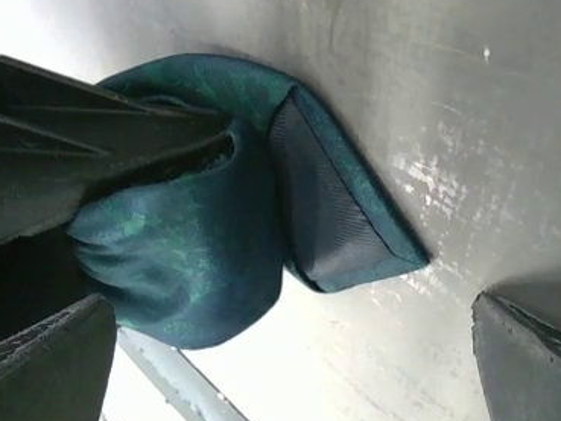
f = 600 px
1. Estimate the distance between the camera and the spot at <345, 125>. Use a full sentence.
Along the camera's viewing axis, the spot at <345, 125> is 0.151 m out.
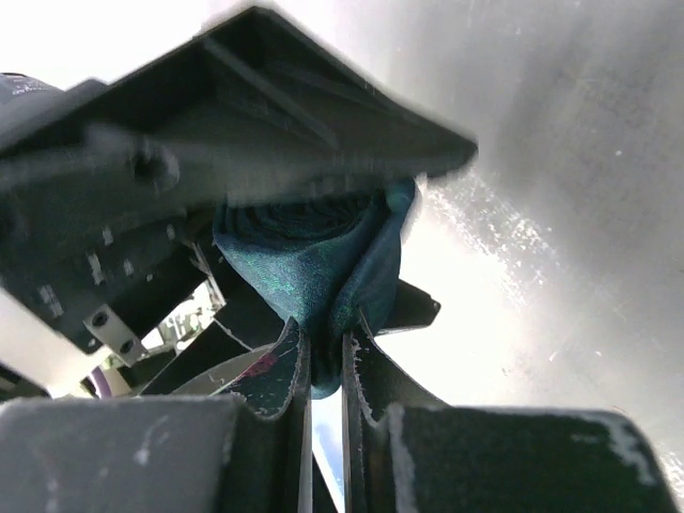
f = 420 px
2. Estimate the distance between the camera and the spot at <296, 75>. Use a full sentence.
Along the camera's viewing axis, the spot at <296, 75> is 0.122 m out.
